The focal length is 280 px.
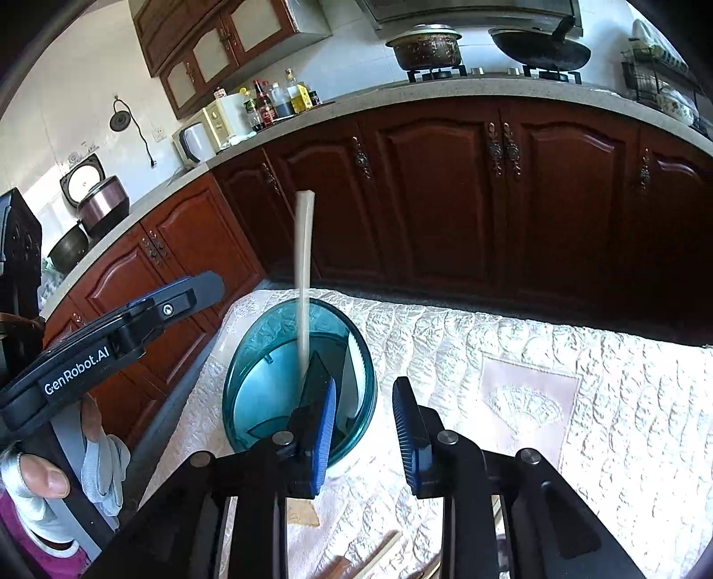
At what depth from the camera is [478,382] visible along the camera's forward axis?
9.37 inches

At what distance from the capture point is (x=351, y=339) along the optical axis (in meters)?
0.174

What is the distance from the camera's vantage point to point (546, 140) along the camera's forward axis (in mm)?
487

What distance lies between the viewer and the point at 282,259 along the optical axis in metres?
1.310

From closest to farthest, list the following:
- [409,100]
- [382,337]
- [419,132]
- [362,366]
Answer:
[362,366]
[382,337]
[409,100]
[419,132]

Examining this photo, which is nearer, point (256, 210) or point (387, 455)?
point (387, 455)

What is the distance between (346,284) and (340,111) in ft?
2.535

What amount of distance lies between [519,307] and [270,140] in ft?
3.708

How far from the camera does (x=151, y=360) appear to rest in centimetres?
94.4

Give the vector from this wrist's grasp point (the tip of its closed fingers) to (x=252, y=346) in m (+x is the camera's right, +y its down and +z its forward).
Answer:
(-0.089, -0.012, 0.085)

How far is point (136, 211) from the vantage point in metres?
0.778

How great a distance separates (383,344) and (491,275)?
30.94 inches

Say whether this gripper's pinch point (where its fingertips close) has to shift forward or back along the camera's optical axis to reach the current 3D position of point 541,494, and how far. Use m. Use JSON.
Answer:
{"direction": "back", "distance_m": 0.081}

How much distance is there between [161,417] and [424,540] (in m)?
1.312

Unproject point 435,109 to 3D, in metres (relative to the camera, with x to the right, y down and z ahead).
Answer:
(0.205, -0.558, 0.568)

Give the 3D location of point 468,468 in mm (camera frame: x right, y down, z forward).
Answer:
(29, 40, 61)

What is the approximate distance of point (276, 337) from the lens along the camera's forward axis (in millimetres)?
224

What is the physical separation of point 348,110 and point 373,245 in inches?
20.63

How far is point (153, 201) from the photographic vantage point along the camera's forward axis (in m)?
0.839

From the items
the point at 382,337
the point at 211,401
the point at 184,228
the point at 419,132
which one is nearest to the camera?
the point at 382,337

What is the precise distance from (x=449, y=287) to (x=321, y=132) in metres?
0.737

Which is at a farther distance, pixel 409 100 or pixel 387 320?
pixel 409 100

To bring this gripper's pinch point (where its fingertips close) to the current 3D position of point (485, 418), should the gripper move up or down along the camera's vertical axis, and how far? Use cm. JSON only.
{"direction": "down", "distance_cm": 5.9}

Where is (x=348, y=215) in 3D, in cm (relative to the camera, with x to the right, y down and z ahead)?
(-3.8, -37.1, 97.4)

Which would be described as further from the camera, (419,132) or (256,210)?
(256,210)

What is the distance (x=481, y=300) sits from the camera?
3.310 feet

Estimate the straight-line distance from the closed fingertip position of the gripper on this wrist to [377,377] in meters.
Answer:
0.162
